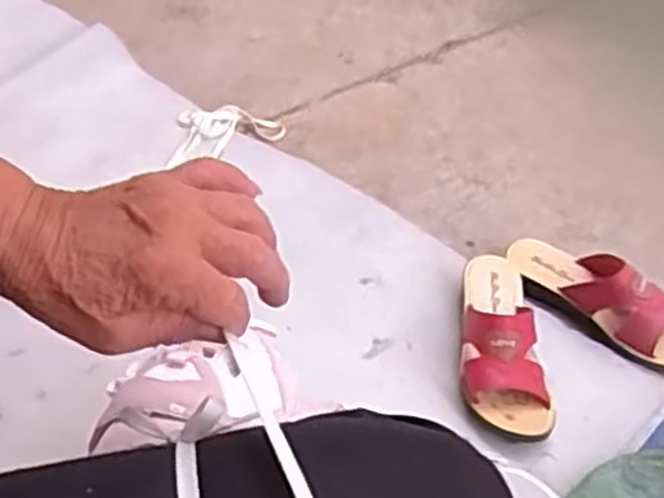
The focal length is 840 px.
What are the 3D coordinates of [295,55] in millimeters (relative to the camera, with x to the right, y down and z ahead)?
(-61, -318, 1380)

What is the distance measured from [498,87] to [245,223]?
981 mm

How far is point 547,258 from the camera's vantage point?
0.997 meters

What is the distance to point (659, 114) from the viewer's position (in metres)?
1.283

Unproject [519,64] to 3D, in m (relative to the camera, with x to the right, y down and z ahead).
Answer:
(0.296, -0.292, 1.335)

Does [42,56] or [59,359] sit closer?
[59,359]

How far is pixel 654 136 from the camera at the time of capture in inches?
48.51

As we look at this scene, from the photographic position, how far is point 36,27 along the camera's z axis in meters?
1.435

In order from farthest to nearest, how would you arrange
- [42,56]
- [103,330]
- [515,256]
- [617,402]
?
[42,56] → [515,256] → [617,402] → [103,330]

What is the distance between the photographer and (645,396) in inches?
34.85

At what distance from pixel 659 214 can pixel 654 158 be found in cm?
13.1

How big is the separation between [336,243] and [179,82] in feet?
1.382

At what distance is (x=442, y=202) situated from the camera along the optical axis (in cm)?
111.7

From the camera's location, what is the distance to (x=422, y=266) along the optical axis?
1.020m

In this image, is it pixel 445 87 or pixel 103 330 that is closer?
pixel 103 330

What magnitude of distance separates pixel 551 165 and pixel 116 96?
0.673m

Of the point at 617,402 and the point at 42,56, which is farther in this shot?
the point at 42,56

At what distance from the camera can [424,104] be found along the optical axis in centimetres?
125.7

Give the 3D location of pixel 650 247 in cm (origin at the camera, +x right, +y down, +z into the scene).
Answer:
(39.6, -0.2, 105.7)

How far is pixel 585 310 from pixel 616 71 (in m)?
0.567

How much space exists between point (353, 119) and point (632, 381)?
55.1 cm

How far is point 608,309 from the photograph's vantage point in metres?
0.933

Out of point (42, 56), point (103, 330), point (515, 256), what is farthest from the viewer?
point (42, 56)
